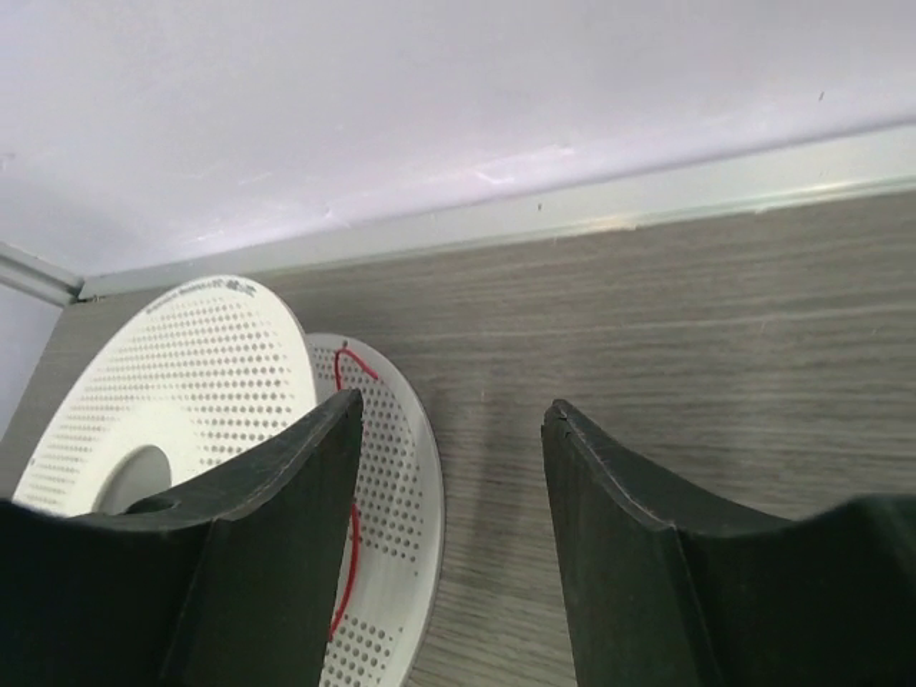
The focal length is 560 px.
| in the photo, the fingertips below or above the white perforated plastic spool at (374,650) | above |
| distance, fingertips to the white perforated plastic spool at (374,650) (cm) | 10.6 |
